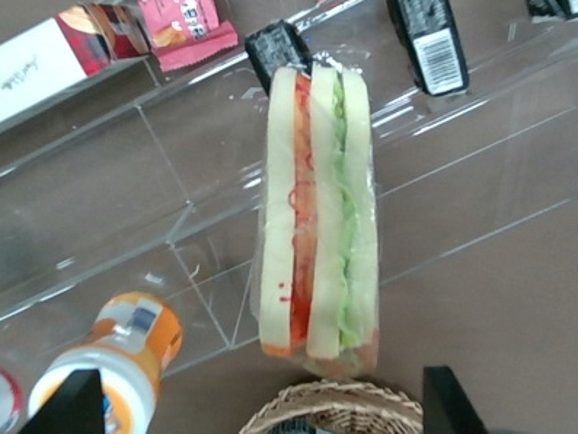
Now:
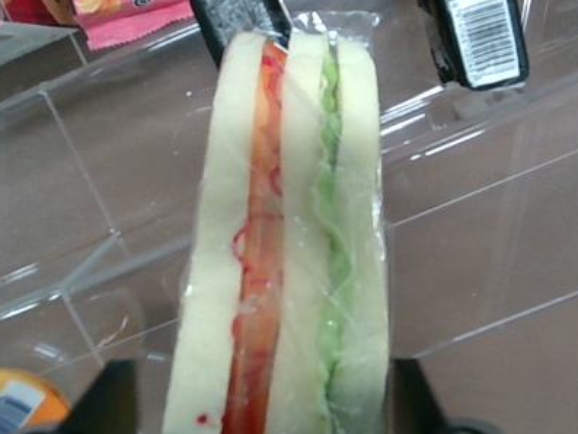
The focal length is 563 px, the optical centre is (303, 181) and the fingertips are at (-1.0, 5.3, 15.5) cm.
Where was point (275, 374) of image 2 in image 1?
[316, 264]
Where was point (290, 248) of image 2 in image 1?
[320, 200]
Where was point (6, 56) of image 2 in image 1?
[102, 77]
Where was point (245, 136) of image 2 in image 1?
[289, 136]
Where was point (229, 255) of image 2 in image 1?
[286, 205]
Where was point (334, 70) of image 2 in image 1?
[340, 91]
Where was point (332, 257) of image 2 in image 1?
[344, 204]
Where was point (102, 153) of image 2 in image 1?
[172, 146]
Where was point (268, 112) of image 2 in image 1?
[302, 121]
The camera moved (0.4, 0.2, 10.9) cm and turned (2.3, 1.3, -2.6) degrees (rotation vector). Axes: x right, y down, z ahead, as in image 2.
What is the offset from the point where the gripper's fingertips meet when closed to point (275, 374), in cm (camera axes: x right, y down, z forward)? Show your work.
Same point in image 1: (316, 264)
Lens distortion: small
Without the rotation = (316, 264) rotated by (-2.3, -1.3, 2.6) degrees = (299, 287)
Parallax in y = 287 − 374 = -87 px
Pixels from centre = 287 − 181 = 106 px
Depth = (focal length × move down − pixels from centre × move ahead) / parallax = (563 × 0.2 − 106 × 10.9) / (-87) = (112.6 − 1155.4) / (-87) = -1042.8 / (-87) = 12.0 cm
Right of the camera = (x − centre x) × depth / focal length = (275 − 303) × 12.0 / 563 = -0.6 cm
Down from the camera = (y − centre y) × depth / focal length = (374 − 181) × 12.0 / 563 = 4.1 cm
Offset = (right, down, depth) − fingertips = (-0.6, 4.1, 12.0) − (-1.0, 5.3, 15.5) = (0.4, -1.2, -3.5) cm
Between the fingers? maybe
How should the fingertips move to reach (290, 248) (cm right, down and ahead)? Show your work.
Same point in image 1: (320, 200)
Lens distortion: small, but the parallax is too slight for a reliable depth
Depth by eye ≈ 14.0 cm
Right of the camera = (x − centre x) × depth / focal length = (290 − 303) × 14.0 / 563 = -0.3 cm
Down from the camera = (y − centre y) × depth / focal length = (248 − 181) × 14.0 / 563 = 1.7 cm
Offset = (right, down, depth) − fingertips = (-0.3, 1.7, 14.0) − (-1.0, 5.3, 15.5) = (0.7, -3.6, -1.5) cm
Between the fingers? no
